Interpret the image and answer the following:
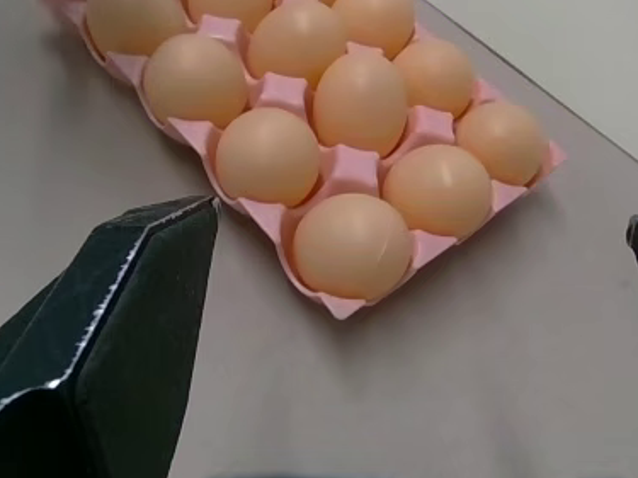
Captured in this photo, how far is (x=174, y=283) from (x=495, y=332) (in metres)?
0.194

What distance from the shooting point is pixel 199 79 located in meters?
0.262

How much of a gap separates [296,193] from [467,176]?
0.210 feet

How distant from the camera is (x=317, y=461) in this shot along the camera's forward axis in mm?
214

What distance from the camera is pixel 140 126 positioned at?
30.1cm

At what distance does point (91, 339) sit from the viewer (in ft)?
0.207

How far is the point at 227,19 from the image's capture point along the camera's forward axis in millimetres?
302

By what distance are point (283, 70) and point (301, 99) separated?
0.063 ft

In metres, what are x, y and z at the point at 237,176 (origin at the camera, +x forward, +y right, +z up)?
(0.245, -0.029, 0.023)

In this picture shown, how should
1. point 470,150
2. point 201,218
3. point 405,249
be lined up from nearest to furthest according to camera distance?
point 201,218 → point 405,249 → point 470,150

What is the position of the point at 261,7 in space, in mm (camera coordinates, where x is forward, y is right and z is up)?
(311, -27, 109)

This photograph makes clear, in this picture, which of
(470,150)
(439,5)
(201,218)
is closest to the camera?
(201,218)

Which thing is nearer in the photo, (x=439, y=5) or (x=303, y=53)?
(x=303, y=53)

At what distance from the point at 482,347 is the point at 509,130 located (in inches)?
3.54

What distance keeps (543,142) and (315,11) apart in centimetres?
11.4

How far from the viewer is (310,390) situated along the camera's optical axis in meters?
0.230

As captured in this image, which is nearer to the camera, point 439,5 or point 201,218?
point 201,218

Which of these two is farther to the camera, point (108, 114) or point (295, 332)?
point (108, 114)

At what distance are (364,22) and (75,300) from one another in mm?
266

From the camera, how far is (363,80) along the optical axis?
10.59 inches

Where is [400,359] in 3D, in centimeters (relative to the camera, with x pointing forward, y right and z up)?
(24.3, 2.9, -4.3)

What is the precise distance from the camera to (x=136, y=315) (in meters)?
0.071

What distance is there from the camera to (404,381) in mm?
237
